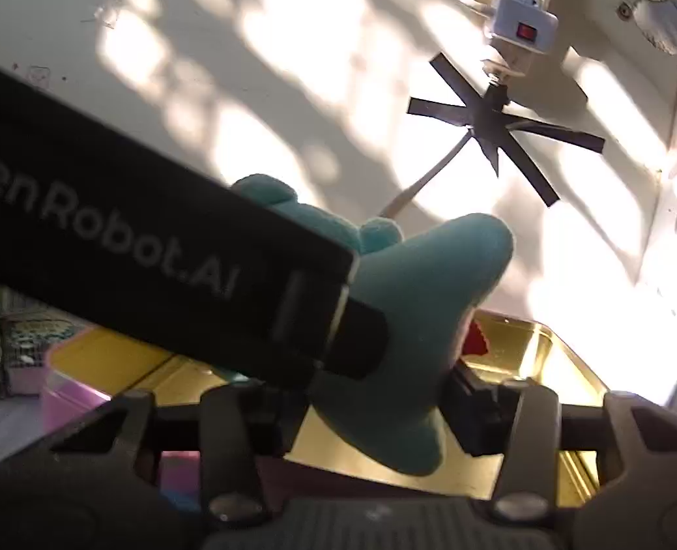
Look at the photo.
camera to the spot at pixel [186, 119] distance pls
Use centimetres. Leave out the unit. 45.4
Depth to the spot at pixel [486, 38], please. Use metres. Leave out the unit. 0.425
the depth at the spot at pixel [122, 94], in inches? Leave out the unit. 17.3
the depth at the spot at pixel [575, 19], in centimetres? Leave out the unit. 45.1
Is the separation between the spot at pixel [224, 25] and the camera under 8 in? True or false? False.
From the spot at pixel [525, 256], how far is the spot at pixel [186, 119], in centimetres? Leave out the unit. 39.4
